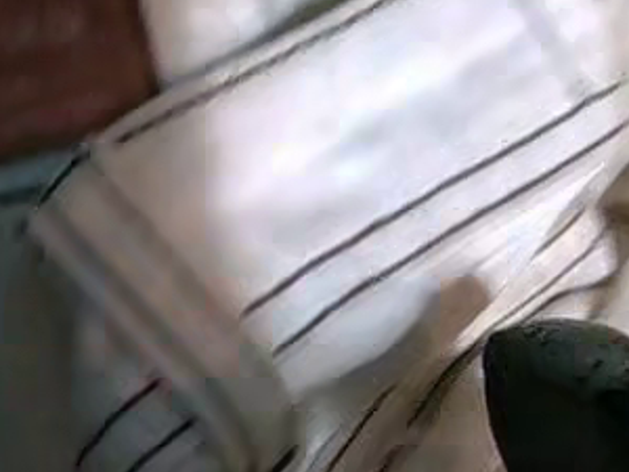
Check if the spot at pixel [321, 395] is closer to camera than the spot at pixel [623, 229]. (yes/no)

yes

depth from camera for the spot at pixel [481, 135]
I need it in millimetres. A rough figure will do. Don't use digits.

one hundred twenty millimetres

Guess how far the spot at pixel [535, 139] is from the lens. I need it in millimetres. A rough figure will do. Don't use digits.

one hundred twenty-two millimetres

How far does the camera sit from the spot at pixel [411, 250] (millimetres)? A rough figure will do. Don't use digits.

one hundred seventeen millimetres

